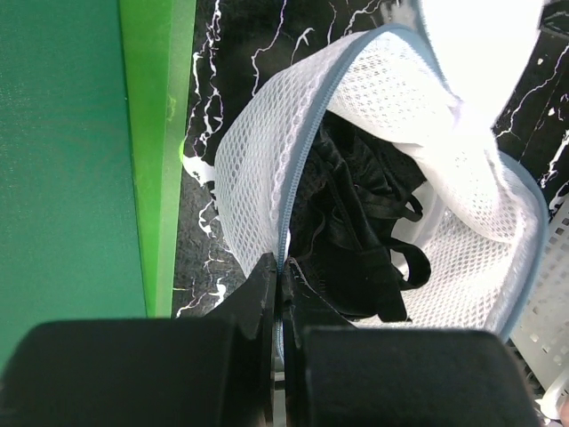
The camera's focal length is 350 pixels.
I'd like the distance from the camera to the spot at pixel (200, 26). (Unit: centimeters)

About 19 centimeters.

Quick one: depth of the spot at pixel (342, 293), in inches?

About 8 inches.

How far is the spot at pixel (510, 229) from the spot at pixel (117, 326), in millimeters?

About 210 millimeters.

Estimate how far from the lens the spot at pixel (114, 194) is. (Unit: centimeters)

About 20 centimeters.

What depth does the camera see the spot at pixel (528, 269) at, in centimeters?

About 19 centimeters.

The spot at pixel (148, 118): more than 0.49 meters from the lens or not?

Nope.

